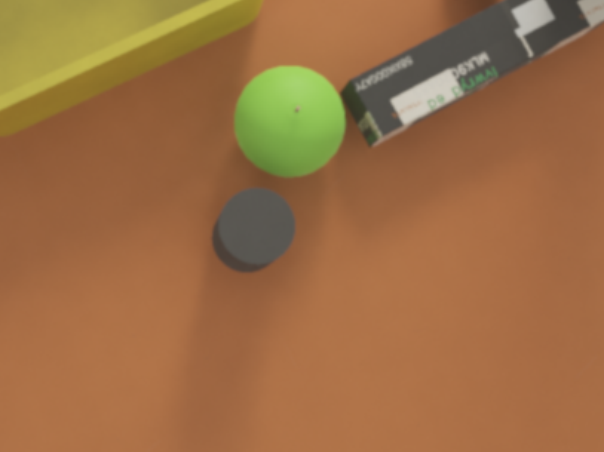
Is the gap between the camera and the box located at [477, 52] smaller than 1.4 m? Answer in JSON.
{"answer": true}

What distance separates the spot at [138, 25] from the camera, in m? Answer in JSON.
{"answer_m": 0.791}

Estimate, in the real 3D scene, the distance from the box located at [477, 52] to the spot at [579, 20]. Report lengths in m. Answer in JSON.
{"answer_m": 0.076}

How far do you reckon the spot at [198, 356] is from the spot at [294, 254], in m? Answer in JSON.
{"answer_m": 0.094}

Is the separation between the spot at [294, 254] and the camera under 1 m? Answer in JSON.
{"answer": true}

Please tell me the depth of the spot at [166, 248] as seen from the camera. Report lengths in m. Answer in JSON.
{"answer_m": 0.779}

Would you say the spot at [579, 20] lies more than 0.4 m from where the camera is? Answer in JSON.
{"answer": true}

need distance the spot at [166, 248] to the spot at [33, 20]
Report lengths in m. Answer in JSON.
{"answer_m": 0.176}

